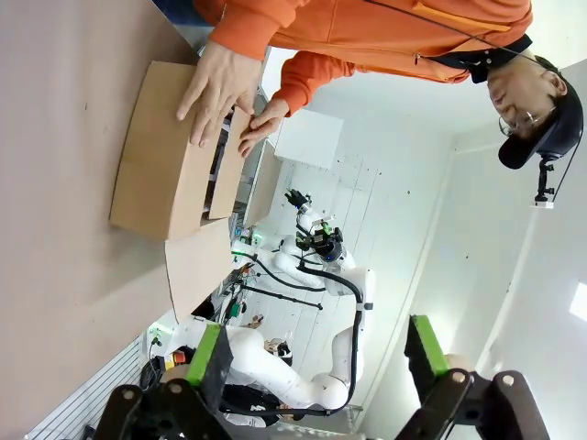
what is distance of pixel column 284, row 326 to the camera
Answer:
3.43 m.
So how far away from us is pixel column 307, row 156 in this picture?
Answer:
2.31 m.
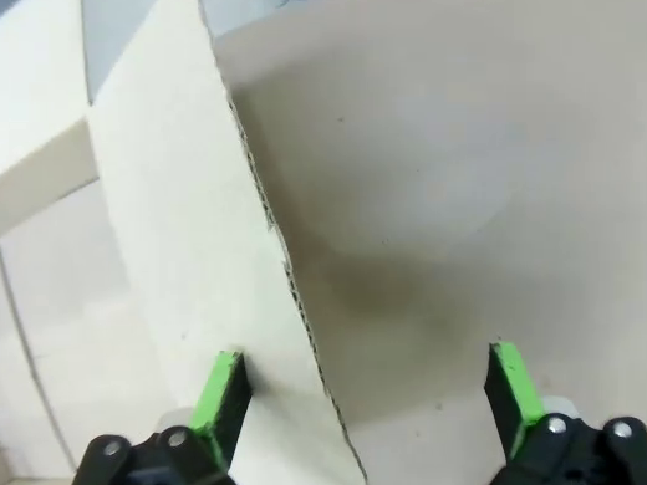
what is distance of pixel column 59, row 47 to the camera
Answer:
0.23 m.
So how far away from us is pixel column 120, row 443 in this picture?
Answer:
0.09 m.
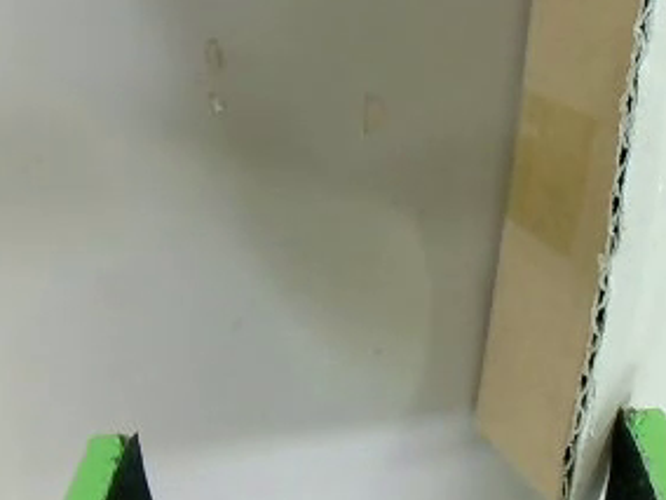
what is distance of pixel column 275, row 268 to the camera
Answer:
0.28 m.
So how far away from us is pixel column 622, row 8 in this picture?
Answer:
0.23 m.
